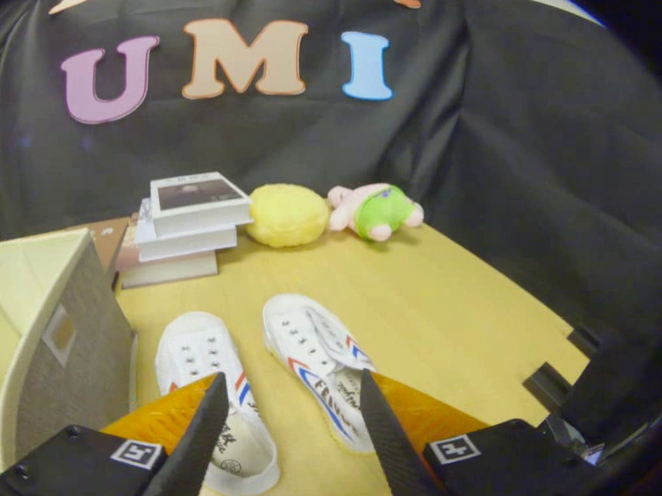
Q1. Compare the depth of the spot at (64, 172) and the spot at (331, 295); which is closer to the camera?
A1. the spot at (331, 295)

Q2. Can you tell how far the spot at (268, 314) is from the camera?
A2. approx. 12.2in

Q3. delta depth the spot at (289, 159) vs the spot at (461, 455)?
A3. approx. 29.5in

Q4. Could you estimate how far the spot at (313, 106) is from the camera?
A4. approx. 29.3in

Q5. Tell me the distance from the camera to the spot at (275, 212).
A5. approx. 19.4in

